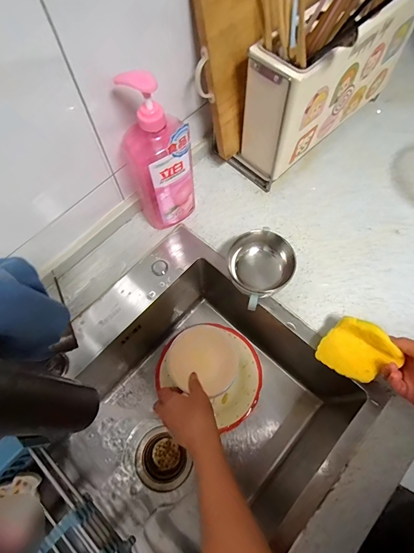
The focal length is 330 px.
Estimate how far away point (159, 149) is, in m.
0.47
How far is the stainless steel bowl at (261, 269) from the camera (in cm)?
54.2
